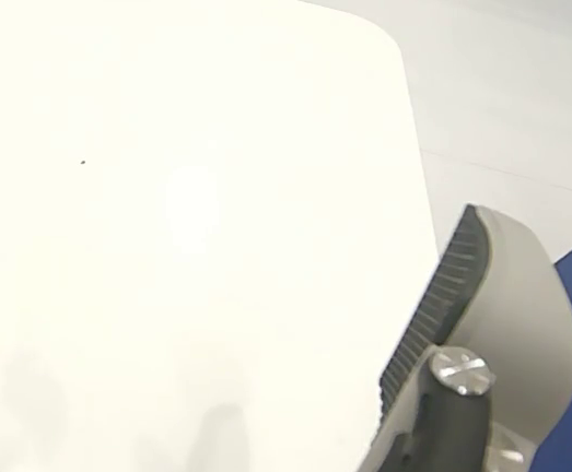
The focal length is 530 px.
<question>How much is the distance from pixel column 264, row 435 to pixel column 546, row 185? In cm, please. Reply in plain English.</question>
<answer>Straight-line distance, pixel column 264, row 435 to pixel column 546, row 185: 167.6 centimetres.</answer>
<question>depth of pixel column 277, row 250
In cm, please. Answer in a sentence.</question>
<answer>The camera is separated from pixel column 277, row 250 by 32.2 centimetres.</answer>
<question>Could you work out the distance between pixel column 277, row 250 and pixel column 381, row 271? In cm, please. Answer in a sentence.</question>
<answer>distance from pixel column 277, row 250 to pixel column 381, row 271 is roughly 6.3 centimetres</answer>
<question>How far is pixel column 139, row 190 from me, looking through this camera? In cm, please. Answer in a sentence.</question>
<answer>Pixel column 139, row 190 has a depth from the camera of 31.3 centimetres.</answer>
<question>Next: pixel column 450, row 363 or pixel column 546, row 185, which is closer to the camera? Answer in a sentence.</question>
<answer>The nearer to the camera, of pixel column 450, row 363 and pixel column 546, row 185, is pixel column 450, row 363.</answer>
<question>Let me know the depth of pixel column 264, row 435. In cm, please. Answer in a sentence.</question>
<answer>The estimated depth of pixel column 264, row 435 from the camera is 25.5 centimetres.</answer>
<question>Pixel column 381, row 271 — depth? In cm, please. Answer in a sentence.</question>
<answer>The range from the camera to pixel column 381, row 271 is 33.9 centimetres.</answer>
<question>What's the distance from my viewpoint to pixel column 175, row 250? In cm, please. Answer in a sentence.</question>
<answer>Measured from the camera, pixel column 175, row 250 is 29.7 centimetres away.</answer>
